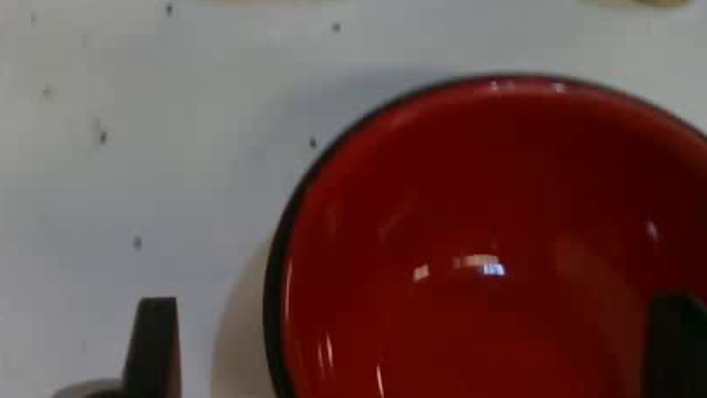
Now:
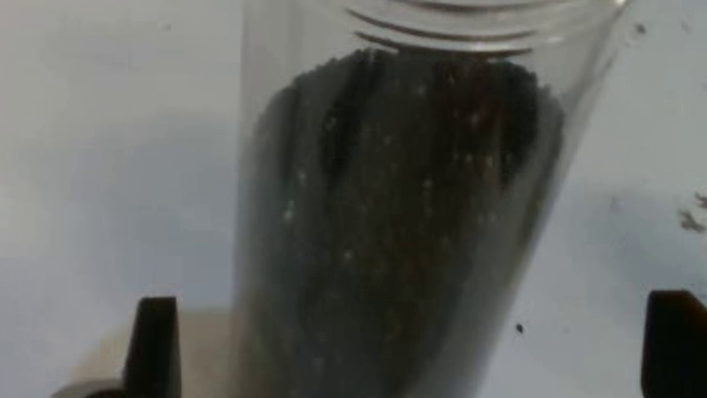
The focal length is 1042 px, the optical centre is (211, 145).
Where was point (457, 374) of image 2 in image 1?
out of view
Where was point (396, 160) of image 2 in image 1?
out of view
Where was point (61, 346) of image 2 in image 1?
out of view
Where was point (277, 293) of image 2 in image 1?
out of view
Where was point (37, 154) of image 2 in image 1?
out of view
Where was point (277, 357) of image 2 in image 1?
out of view
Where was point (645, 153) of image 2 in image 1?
out of view
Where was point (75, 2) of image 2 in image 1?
out of view
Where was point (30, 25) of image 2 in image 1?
out of view
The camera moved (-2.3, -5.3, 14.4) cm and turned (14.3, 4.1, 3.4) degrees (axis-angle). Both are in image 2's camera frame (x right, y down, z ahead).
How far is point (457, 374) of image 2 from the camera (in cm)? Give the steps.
Same point in image 1: out of view, so can't triangulate
Depth ~ 24.0 cm
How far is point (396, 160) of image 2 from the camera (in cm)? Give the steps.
Same point in image 1: out of view, so can't triangulate
Depth ~ 18.1 cm
